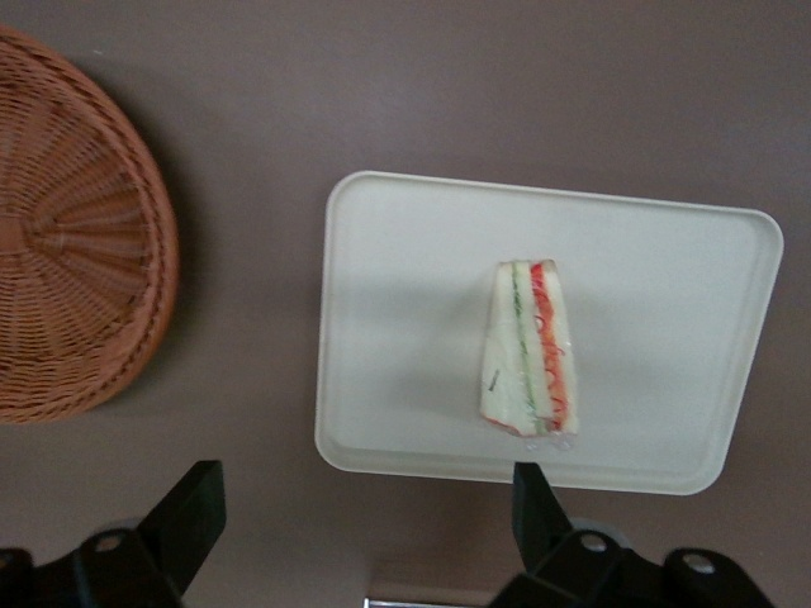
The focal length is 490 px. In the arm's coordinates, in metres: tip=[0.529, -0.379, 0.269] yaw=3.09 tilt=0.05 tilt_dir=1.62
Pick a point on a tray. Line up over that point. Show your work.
Tray: pixel (406, 329)
Where the gripper would land: (391, 305)
Gap right in the image ≈ 0.012 m
Gap up in the image ≈ -0.022 m
Image right, in the arm's axes = (cos(yaw), sin(yaw)) = (cos(3.09), sin(3.09)) = (-0.999, 0.052)
Image up, in the arm's axes = (-sin(yaw), cos(yaw)) = (-0.052, -0.999)
Move = gap right × image right + gap up × image up = 0.012 × (-0.999, 0.052) + (-0.022) × (-0.052, -0.999) = (-0.011, 0.023) m
New position = tip + move = (0.529, -0.379) + (-0.011, 0.023) = (0.518, -0.356) m
Length of the move = √((-0.011)² + 0.023²) = 0.025 m
Lined up before the move (within 0.02 m)? 0.025 ≥ 0.02, so no
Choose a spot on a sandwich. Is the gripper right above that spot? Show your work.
Sandwich: pixel (531, 347)
Where the gripper would land: (391, 305)
Gap right in the image ≈ 0.108 m
Gap up in the image ≈ -0.023 m
Image right, in the arm's axes = (cos(yaw), sin(yaw)) = (cos(3.09), sin(3.09)) = (-0.999, 0.052)
Image up, in the arm's axes = (-sin(yaw), cos(yaw)) = (-0.052, -0.999)
Move = gap right × image right + gap up × image up = 0.108 × (-0.999, 0.052) + (-0.023) × (-0.052, -0.999) = (-0.107, 0.029) m
New position = tip + move = (0.529, -0.379) + (-0.107, 0.029) = (0.422, -0.350) m
Length of the move = √((-0.107)² + 0.029²) = 0.111 m
Lined up (within 0.02 m)? 0.111 ≥ 0.02, so no
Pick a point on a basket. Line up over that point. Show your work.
Basket: pixel (76, 253)
Where the gripper would land: (391, 305)
Gap right in the image ≈ -0.254 m
Gap up in the image ≈ 0.048 m
Image right, in the arm's axes = (cos(yaw), sin(yaw)) = (cos(3.09), sin(3.09)) = (-0.999, 0.052)
Image up, in the arm's axes = (-sin(yaw), cos(yaw)) = (-0.052, -0.999)
Move = gap right × image right + gap up × image up = -0.254 × (-0.999, 0.052) + 0.048 × (-0.052, -0.999) = (0.251, -0.061) m
New position = tip + move = (0.529, -0.379) + (0.251, -0.061) = (0.780, -0.440) m
Length of the move = √(0.251² + (-0.061)²) = 0.258 m
Lined up before the move (within 0.02 m)? 0.258 ≥ 0.02, so no
